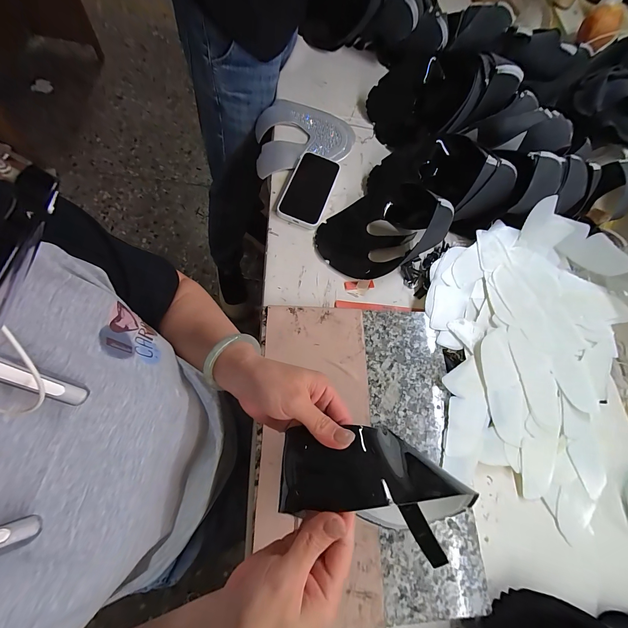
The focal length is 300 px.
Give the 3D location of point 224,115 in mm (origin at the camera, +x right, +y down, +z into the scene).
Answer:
(-192, -425, 638)

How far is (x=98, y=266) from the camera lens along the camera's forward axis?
23.6cm

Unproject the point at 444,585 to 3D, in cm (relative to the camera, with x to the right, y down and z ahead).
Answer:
(15.3, 31.7, 34.8)

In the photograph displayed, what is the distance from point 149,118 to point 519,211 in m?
1.80

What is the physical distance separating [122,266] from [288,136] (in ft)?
1.67

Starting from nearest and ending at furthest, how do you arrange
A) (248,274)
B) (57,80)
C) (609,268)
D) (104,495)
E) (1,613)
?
(1,613)
(104,495)
(609,268)
(248,274)
(57,80)

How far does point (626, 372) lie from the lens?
1.800 feet

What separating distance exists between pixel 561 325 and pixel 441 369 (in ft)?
0.76

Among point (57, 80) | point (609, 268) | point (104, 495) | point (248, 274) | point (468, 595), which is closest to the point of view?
point (104, 495)

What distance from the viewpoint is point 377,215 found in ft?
1.82

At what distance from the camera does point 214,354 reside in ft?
1.02

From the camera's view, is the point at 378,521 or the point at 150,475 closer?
the point at 150,475

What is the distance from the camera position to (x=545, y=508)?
0.42m

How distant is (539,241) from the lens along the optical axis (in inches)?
21.84

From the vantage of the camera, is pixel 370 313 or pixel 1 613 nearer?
pixel 1 613

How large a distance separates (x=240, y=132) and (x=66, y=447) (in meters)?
0.69

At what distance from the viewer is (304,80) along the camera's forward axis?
723 millimetres

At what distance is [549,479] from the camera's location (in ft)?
1.41

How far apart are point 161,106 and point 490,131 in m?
1.71

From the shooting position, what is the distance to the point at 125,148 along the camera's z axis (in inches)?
57.16

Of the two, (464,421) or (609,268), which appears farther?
(609,268)

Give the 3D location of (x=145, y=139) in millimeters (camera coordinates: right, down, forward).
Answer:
(-839, -870, 1482)

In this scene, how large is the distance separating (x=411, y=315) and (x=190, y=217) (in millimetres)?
1224
